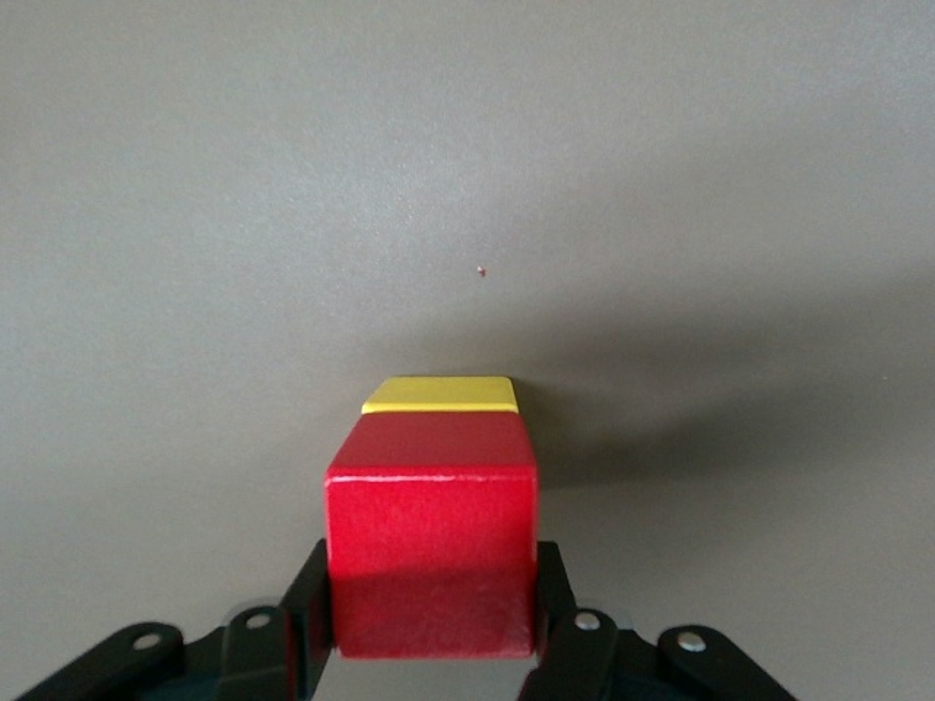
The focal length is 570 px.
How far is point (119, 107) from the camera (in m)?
0.21
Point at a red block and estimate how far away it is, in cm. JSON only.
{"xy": [430, 541], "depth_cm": 13.5}
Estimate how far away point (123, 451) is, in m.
0.23
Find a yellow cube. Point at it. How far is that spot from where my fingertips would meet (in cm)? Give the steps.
Where the fingertips would meet: pixel (436, 570), depth ≈ 16.4 cm
Yellow cube: pixel (439, 395), depth ≈ 19.6 cm
Ahead = object depth - fingertip depth = 19.6 - 16.4 = 3.2 cm
Right of the fingertips ≈ -0.1 cm
Down from the fingertips ≈ -4.9 cm
Total distance = √(ahead² + right² + down²) = √(3.2² + (-0.1)² + (-4.9)²) = 5.9 cm
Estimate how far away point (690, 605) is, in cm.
23.8
